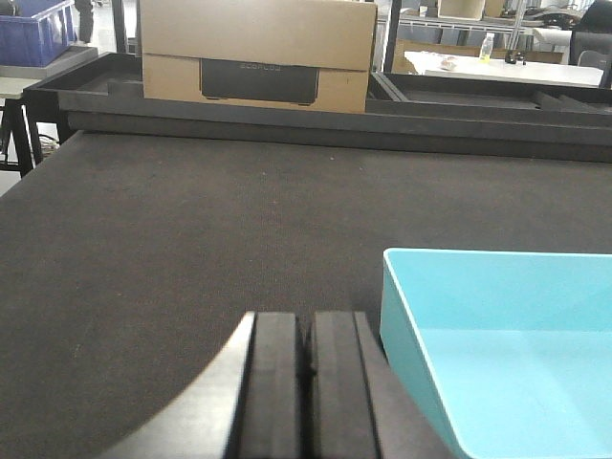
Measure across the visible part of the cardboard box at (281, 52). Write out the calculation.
True size ~ 45.2 cm
Edge pixels: (142, 44), (370, 58)
Apparent size = sqrt((370 - 142)**2 + (58 - 44)**2) = 228 px
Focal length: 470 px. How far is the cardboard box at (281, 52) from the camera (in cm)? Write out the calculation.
Depth = focal length * true size / apparent size = 470 * 45.2 / 228 = 93.2 cm
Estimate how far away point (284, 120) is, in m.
0.971
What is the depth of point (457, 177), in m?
0.927
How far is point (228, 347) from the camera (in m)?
0.099
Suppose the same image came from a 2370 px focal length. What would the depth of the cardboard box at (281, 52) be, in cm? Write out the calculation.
Depth = focal length * true size / apparent size = 2370 * 45.2 / 228 = 469.8 cm
